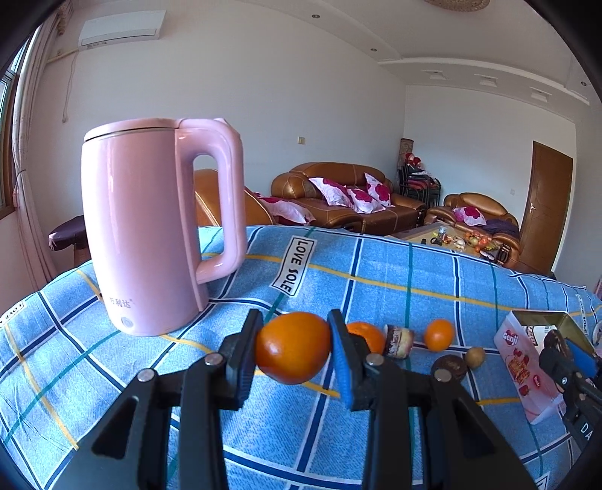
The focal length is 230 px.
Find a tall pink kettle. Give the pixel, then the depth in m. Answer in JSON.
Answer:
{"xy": [150, 225], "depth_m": 0.178}

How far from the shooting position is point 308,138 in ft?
8.315

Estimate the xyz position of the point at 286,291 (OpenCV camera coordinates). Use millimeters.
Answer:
(-10, 41, 282)

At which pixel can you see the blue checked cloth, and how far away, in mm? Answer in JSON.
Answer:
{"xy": [376, 271], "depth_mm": 297}

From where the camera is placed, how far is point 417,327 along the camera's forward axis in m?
0.242

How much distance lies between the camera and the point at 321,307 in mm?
264

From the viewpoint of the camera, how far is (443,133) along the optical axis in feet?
10.210

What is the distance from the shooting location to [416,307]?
10.23 inches

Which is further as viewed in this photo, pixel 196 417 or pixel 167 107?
pixel 167 107

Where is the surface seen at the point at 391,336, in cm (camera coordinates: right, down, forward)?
(9.2, 7.5, 19.6)

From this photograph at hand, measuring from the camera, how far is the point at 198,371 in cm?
6.7

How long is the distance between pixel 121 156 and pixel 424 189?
3.980 metres

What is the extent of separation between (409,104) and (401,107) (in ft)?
0.750

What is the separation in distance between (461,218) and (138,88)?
4.062 m

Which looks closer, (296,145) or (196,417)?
(196,417)

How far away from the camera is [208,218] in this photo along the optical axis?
92.5cm

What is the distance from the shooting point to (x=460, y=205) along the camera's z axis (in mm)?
2880

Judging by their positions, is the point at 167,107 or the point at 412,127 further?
the point at 412,127

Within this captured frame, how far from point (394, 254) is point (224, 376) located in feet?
0.974
